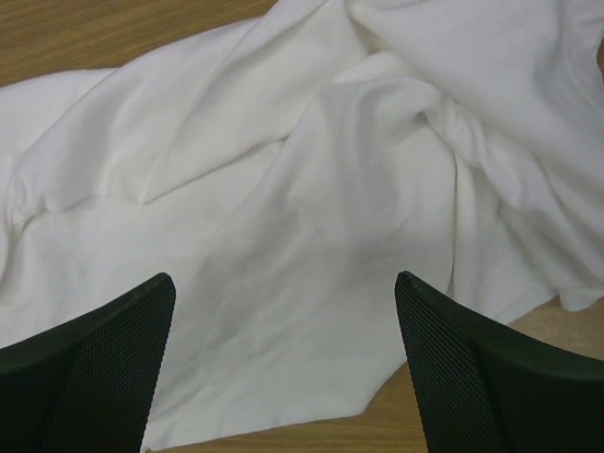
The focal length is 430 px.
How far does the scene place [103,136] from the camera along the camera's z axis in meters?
0.286

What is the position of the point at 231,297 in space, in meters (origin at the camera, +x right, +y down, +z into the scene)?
(-0.045, 0.045, 0.272)

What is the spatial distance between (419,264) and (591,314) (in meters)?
0.092

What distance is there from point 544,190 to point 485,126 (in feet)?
0.138

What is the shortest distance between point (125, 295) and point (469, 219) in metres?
0.183

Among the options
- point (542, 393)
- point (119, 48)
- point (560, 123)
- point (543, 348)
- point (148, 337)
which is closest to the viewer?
point (542, 393)

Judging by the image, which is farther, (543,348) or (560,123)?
(560,123)

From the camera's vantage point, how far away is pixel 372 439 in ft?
0.849

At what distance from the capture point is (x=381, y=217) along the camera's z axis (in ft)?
0.809

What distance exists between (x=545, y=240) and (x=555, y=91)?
0.076 meters

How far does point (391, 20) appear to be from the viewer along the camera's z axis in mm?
209

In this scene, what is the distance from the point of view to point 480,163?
218 millimetres

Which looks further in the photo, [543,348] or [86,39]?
[86,39]

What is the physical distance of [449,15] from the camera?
195 mm

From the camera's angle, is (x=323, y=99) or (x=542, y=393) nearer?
(x=542, y=393)

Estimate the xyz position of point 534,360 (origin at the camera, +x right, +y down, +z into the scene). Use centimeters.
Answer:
(4.0, 2.3, 7.4)

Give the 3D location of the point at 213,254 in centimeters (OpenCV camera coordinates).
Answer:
(-5.6, 1.8, 27.2)

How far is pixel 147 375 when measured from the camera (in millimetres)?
124

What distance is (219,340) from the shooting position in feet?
0.908

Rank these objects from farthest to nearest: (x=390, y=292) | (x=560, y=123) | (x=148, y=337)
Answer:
1. (x=390, y=292)
2. (x=560, y=123)
3. (x=148, y=337)

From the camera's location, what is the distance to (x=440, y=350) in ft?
0.347

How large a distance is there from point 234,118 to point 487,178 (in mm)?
150

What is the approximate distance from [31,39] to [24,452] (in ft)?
1.030
